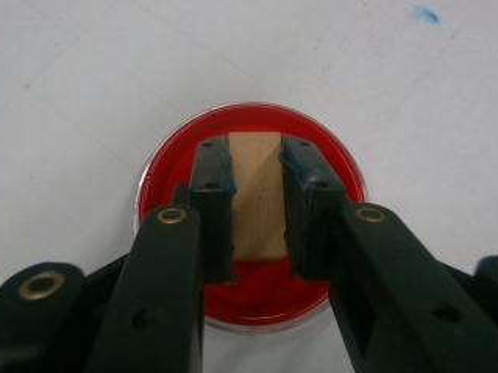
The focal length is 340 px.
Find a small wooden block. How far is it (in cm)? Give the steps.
Position in the image: (258, 194)
Opposite edges: (254, 132), (260, 262)
Size in the image = √((260 - 254)² + (262 - 132)²) = 130 px
Real size ≈ 3.9 cm
Depth = focal length · real size / size in the image = 340 · 3.9 / 130 = 10.2 cm
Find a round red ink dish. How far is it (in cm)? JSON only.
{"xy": [249, 305], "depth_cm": 10.6}
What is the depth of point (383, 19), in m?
0.152
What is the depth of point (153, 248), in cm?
6.6
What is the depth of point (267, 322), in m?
0.104
